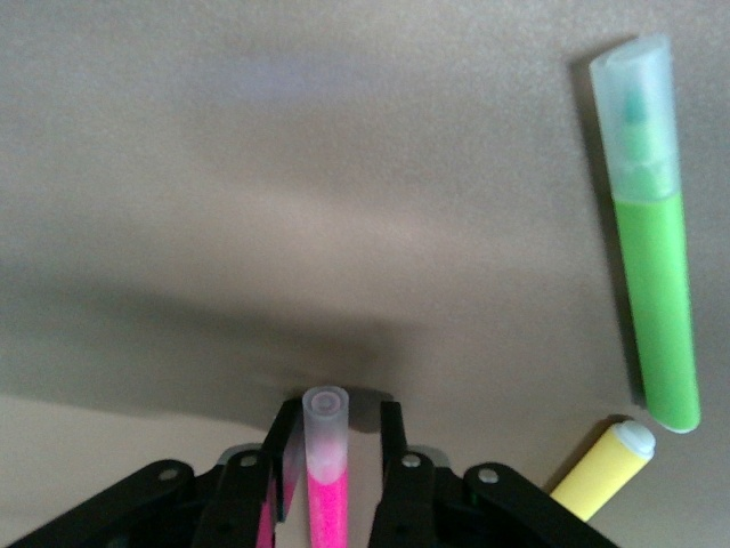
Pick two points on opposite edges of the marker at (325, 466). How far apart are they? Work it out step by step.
Physical span ≈ 1.4 cm
Edges: (306, 466), (347, 466)
Span in the image = 347 - 306 = 41 px
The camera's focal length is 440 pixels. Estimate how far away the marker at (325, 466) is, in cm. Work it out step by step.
Distance = focal length * physical span / span in the image = 440 * 1.4 / 41 = 15.0 cm
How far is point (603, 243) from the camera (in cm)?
12.5
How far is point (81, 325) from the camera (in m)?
0.136
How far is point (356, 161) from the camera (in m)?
0.111
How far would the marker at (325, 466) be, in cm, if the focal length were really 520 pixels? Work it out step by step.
Distance = focal length * physical span / span in the image = 520 * 1.4 / 41 = 17.8 cm
